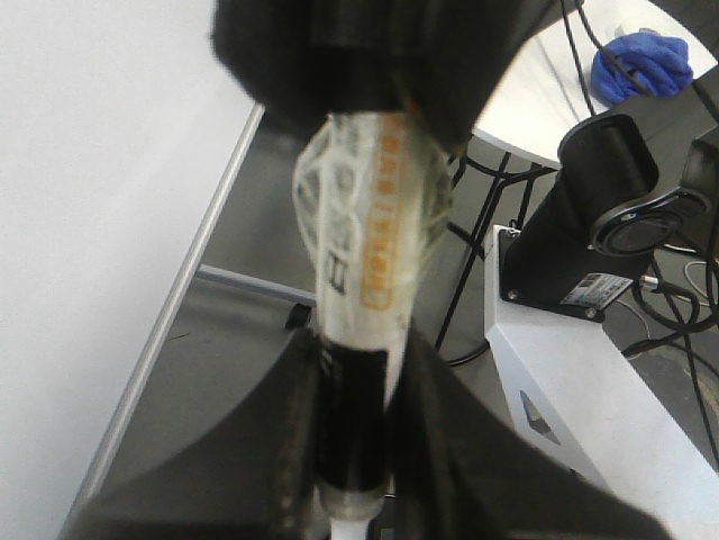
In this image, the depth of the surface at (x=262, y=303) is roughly 1303 mm.
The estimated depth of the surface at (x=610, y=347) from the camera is 485 mm.
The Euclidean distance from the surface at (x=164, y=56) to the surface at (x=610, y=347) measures 476 mm.
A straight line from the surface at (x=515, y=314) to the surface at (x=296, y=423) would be 419 mm long.
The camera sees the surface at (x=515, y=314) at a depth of 474 mm.
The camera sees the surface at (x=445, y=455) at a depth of 74 mm.
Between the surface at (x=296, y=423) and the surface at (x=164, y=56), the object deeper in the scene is the surface at (x=164, y=56).
